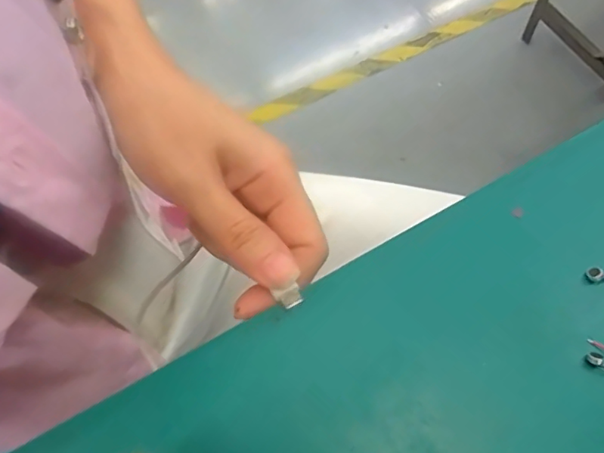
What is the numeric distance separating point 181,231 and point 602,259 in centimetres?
27.3

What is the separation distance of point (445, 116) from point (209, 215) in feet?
3.55

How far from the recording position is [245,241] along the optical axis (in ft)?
0.73

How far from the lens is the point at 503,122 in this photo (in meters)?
1.18

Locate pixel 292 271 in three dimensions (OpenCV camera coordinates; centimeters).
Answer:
(-0.3, 1.8, 22.4)

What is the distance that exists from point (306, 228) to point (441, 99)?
1089 millimetres

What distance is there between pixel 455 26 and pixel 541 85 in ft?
0.85

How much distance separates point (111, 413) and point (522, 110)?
3.835 feet

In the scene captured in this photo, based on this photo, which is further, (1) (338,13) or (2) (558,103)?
(1) (338,13)

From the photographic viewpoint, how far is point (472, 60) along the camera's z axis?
4.184 ft

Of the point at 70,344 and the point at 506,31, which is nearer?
the point at 70,344

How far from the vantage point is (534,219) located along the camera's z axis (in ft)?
0.77

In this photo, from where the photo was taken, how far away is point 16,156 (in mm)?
195

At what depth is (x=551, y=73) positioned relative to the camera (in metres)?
1.21

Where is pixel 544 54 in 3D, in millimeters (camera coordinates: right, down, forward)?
(564, -398, 1231)

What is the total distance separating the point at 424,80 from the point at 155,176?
43.78 inches

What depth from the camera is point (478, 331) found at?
220mm

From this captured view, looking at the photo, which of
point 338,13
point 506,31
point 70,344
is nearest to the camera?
point 70,344

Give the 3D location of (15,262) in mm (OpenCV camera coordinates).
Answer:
(-102, 13, 208)

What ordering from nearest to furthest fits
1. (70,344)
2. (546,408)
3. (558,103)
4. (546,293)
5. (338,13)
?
(546,408) < (546,293) < (70,344) < (558,103) < (338,13)

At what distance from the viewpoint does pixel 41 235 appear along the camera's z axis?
0.699ft

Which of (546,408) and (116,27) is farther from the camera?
(116,27)

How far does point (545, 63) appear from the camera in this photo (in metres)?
1.23
